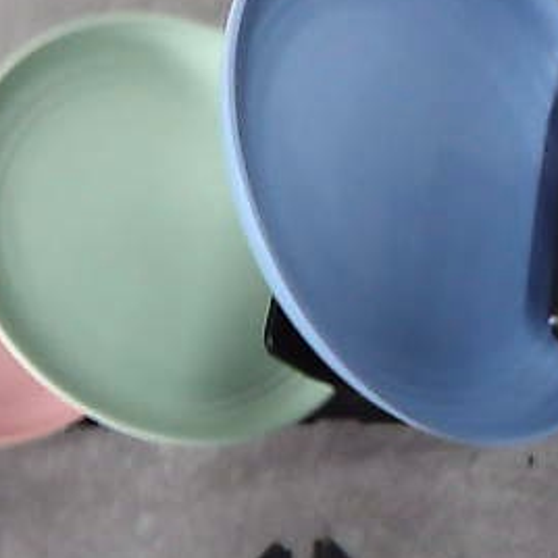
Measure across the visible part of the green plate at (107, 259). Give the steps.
Actual span ~ 18.0 cm
Edge pixels: (56, 31), (181, 439)
Span in pixels = sqrt((181 - 56)**2 + (439 - 31)**2) = 427 px
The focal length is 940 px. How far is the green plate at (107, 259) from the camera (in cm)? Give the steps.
Distance from the camera = focal length * actual span / span in pixels = 940 * 18.0 / 427 = 39.6 cm
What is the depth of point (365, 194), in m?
0.331
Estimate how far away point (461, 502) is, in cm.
39.3
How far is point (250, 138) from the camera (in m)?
0.295
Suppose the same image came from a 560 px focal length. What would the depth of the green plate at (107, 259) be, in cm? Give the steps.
Distance from the camera = focal length * actual span / span in pixels = 560 * 18.0 / 427 = 23.6 cm
